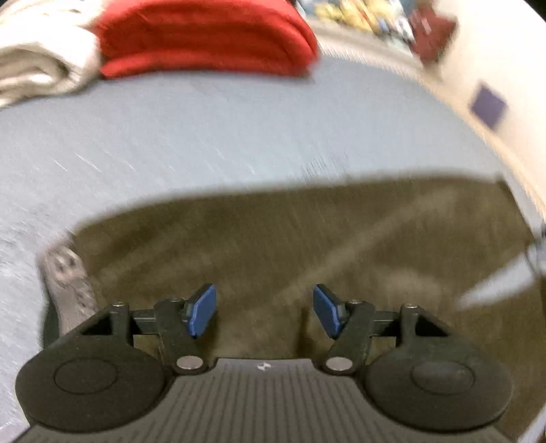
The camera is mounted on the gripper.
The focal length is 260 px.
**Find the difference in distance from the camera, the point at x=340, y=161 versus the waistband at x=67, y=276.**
23.6 cm

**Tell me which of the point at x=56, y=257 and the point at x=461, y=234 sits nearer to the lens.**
The point at x=56, y=257

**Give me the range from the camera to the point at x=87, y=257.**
19.3 cm

